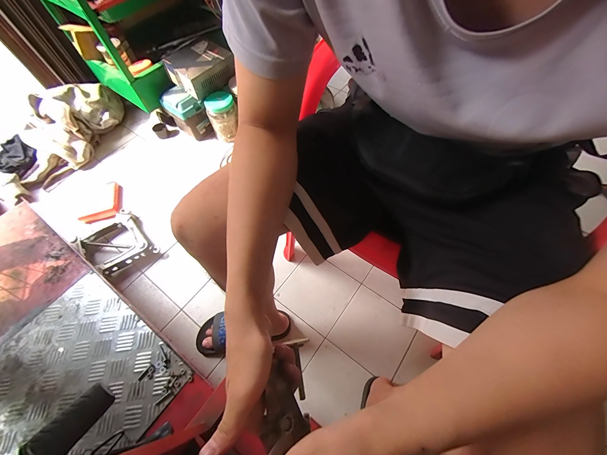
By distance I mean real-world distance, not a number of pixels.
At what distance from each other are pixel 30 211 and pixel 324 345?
92.8cm

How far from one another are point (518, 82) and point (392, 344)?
711 millimetres

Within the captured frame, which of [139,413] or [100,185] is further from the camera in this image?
[100,185]

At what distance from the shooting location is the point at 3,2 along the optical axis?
2.947ft

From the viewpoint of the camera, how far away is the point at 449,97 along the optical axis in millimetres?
201

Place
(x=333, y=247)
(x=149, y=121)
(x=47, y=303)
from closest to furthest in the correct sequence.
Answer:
(x=333, y=247) < (x=47, y=303) < (x=149, y=121)

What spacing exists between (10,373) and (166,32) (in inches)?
51.54

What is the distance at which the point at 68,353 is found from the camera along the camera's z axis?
0.573m

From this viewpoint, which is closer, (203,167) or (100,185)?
(100,185)

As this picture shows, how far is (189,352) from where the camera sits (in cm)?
73.0

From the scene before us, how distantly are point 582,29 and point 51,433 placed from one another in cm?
60.6

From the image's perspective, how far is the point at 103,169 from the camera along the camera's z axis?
1.038 metres

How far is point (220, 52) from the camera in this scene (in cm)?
100.4

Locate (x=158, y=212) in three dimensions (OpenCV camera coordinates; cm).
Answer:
(-55.9, -5.8, 101.4)

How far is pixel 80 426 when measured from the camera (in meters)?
0.329

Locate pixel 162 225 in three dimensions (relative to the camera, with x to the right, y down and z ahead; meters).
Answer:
(-0.524, -0.008, 0.978)

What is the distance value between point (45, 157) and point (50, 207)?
209mm

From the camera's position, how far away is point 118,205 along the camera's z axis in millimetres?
951

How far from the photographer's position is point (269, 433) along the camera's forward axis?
247mm

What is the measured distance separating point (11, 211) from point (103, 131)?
535 mm

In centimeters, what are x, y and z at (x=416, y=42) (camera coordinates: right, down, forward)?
(7.9, -12.9, 18.3)

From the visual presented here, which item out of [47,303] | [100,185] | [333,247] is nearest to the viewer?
[333,247]

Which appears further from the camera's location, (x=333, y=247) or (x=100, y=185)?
(x=100, y=185)
